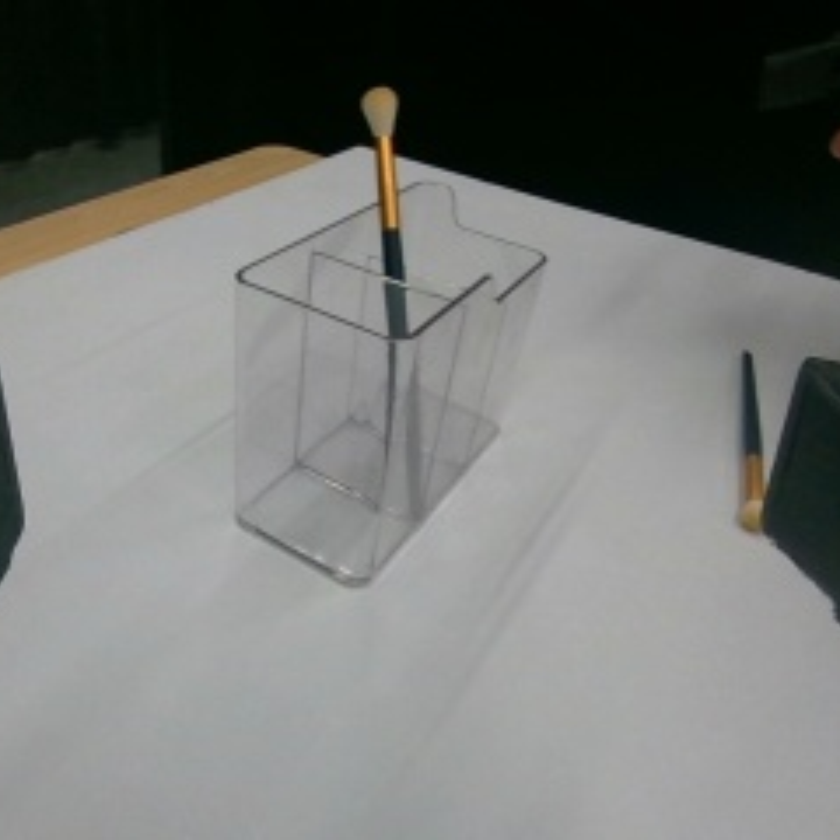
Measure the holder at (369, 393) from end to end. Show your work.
Real size ≈ 16.1 cm
Edges: (308, 561), (417, 184)
Size in pixels = √((417 − 308)² + (561 − 184)²) = 392 px
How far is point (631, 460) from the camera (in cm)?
34.7
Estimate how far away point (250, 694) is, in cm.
23.3
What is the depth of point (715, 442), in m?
0.362
